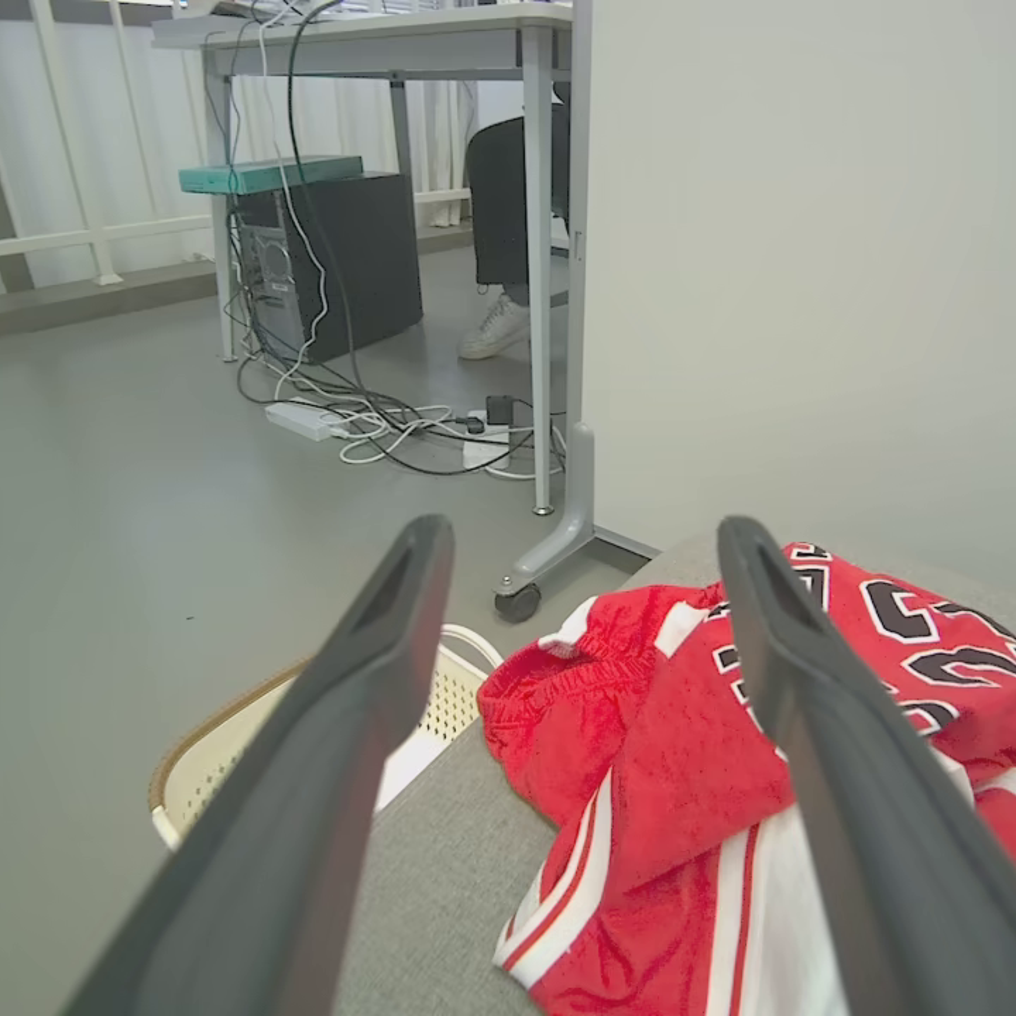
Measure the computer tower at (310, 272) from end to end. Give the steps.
Actual size ≈ 46.3 cm
Edges: (241, 283), (417, 256)
Apparent size = √((417 − 241)² + (283 − 256)²) = 178 px
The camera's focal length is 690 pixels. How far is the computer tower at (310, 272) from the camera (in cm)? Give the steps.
Distance from the camera = focal length × actual size ÷ apparent size = 690 × 46.3 ÷ 178 = 179.5 cm
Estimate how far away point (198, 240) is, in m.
2.423
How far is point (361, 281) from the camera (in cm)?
186.1
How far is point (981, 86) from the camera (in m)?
0.598
